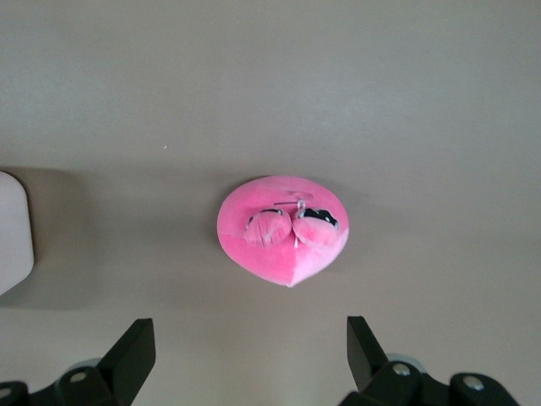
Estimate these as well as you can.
Along the viewing direction, how far away is the box? Tell me briefly.
=> About 0.502 m from the camera.
Hey, how wide's the toy? Answer in a sentence.
=> It measures about 0.176 m.
How far is the toy from where the picture was taken? Tell me briefly.
=> 0.365 m from the camera.
Not the pixel distance, the real one: how far is the box seen at x=13, y=229 from the toy seen at x=282, y=231? Answer in a sentence.
=> I'd say 0.434 m.
